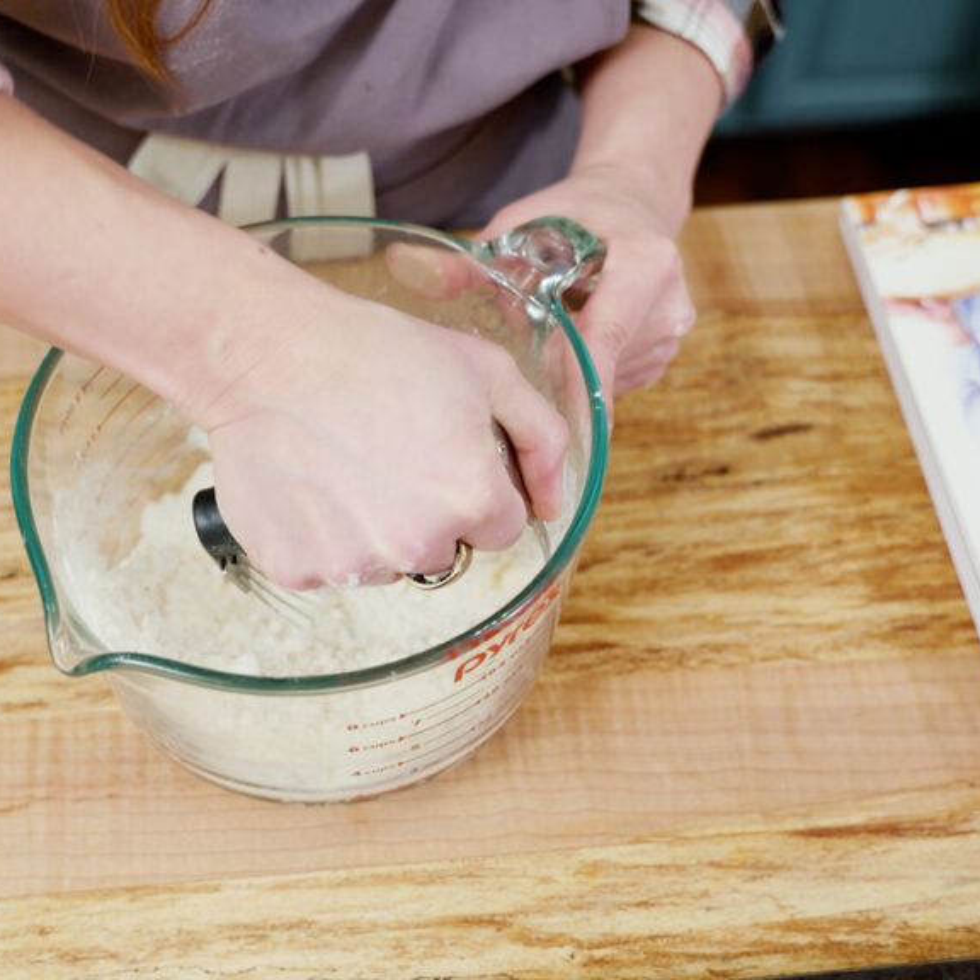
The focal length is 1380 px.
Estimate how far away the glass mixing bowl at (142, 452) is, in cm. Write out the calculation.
Edge pixels: (11, 493), (601, 493)
Real span ≈ 25.0 cm
Span in pixels = 601 - 11 = 590 px
Distance = focal length × real span / span in pixels = 1380 × 25.0 / 590 = 58.5 cm
